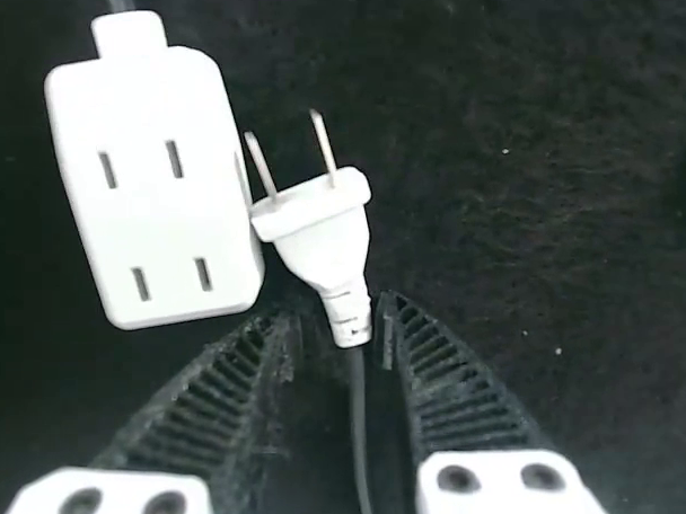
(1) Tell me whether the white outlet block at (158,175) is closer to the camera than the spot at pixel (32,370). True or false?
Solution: true
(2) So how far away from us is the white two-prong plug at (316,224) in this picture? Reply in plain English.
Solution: The camera sees the white two-prong plug at (316,224) at a depth of 101mm.
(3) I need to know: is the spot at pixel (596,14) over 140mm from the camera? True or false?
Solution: false
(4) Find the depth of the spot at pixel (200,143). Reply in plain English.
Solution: The camera is separated from the spot at pixel (200,143) by 90mm.
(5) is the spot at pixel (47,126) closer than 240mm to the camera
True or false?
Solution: true
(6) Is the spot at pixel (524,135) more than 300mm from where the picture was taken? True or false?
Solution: false
